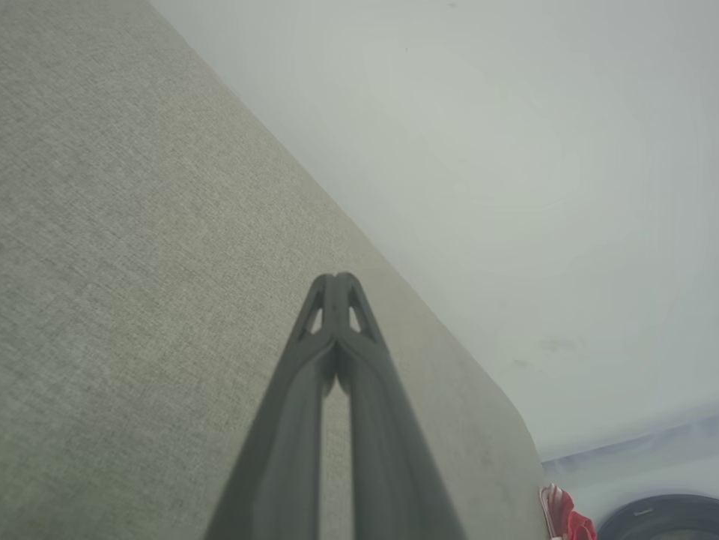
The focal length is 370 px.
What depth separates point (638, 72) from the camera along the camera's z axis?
1.728 ft

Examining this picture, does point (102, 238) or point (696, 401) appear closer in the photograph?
point (102, 238)

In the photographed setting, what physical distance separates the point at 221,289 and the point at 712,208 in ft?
2.723

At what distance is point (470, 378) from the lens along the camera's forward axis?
52.6 centimetres

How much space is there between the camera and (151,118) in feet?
0.834

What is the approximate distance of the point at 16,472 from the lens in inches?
4.78

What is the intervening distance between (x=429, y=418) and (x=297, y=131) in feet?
1.550

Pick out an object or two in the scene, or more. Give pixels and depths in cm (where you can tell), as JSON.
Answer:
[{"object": "garment", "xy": [571, 521], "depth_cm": 50.7}, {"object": "dark round door", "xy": [687, 517]}]

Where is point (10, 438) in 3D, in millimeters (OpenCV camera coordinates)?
(-123, 60, 124)

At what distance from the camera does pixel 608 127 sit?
1.889ft

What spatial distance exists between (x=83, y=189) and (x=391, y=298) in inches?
12.56

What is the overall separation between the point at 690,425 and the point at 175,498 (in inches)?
51.24

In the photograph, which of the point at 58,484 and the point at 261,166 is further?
the point at 261,166

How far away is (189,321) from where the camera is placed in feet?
0.656

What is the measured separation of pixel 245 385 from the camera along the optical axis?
0.210 m

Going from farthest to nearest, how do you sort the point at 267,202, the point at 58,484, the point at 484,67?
the point at 484,67, the point at 267,202, the point at 58,484

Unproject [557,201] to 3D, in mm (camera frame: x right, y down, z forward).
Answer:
(348, -122, 653)

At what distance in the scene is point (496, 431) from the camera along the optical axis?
50.7 centimetres
